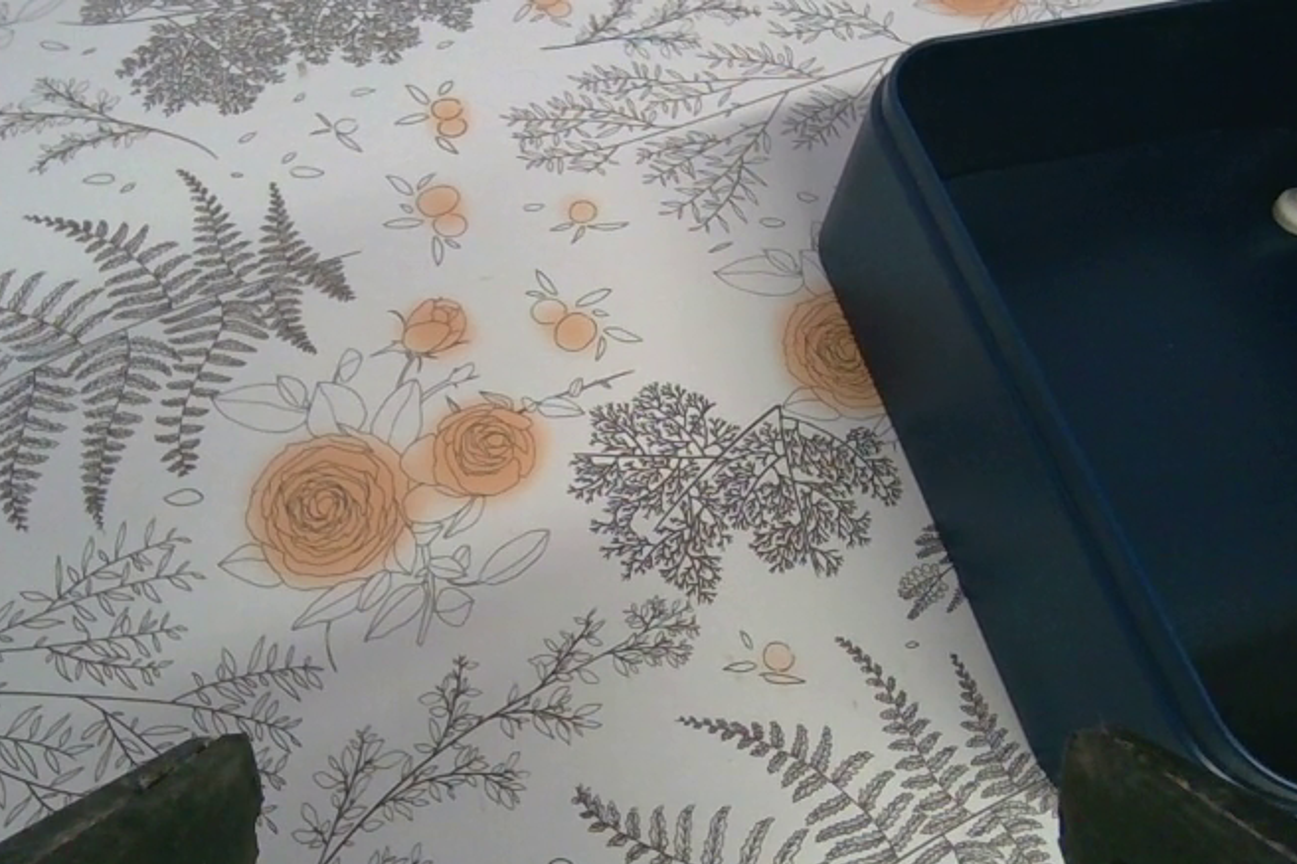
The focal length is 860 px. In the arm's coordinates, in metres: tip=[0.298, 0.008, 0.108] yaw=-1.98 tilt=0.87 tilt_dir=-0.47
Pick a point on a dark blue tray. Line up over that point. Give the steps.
Dark blue tray: at (1173, 376)
Where the gripper would land: (623, 825)
Gap right in the picture ≈ 0.155 m
Gap up in the picture ≈ 0.116 m
Picture right, in the arm's axes = (cos(yaw), sin(yaw)) = (cos(-1.98), sin(-1.98)) = (-0.398, -0.917)
Picture up, in the arm's axes = (-sin(yaw), cos(yaw)) = (0.917, -0.398)
Move = gap right × picture right + gap up × picture up = 0.155 × (-0.398, -0.917) + 0.116 × (0.917, -0.398) = (0.045, -0.188) m
Goal = tip + move = (0.298, 0.008) + (0.045, -0.188) = (0.343, -0.180) m
Length of the move = √(0.045² + (-0.188)²) = 0.193 m
Lined up before moving (within 0.02 m)? 0.193 ≥ 0.02, so no
